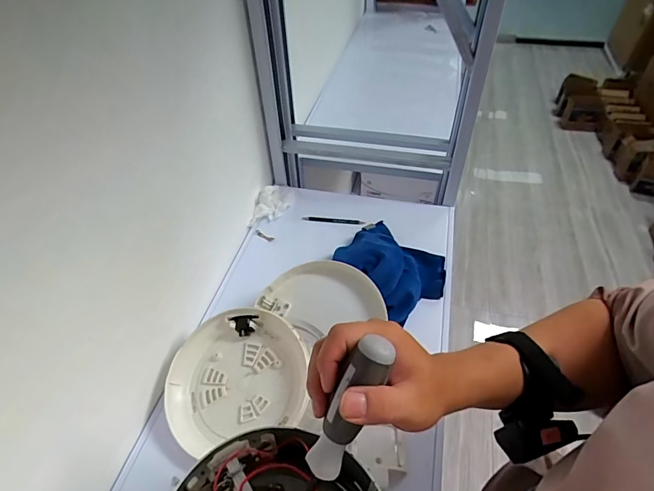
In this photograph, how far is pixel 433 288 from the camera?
2.390ft

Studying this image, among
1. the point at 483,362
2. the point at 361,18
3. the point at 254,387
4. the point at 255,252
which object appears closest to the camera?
the point at 483,362

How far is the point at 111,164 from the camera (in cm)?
71.0

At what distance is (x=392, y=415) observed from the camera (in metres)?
0.271

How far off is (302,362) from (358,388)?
315 mm

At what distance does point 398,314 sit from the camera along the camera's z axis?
2.180 ft

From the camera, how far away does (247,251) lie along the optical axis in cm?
84.1

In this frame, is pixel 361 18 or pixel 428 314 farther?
pixel 361 18

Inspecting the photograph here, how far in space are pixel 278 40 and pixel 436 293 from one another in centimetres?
54.5

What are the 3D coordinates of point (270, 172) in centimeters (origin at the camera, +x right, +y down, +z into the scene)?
(-12.8, -16.5, 92.4)

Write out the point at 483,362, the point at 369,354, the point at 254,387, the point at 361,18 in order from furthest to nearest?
the point at 361,18
the point at 254,387
the point at 483,362
the point at 369,354

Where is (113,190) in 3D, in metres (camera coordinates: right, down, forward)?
(-0.382, -0.099, 0.728)

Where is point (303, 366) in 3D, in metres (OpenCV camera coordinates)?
(-0.034, 0.169, 0.571)

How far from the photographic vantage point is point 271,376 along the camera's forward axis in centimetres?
57.9

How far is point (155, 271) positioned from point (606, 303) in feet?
2.353

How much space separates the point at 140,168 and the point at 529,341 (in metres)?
0.674

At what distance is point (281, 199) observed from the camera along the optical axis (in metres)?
0.894

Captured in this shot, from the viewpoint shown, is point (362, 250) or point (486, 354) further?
point (362, 250)

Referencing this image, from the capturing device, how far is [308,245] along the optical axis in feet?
2.755

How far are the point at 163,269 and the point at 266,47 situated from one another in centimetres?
46.2

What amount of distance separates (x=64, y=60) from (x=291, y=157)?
1.493ft

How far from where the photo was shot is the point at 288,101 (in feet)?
2.821

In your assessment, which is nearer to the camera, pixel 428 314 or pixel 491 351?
pixel 491 351
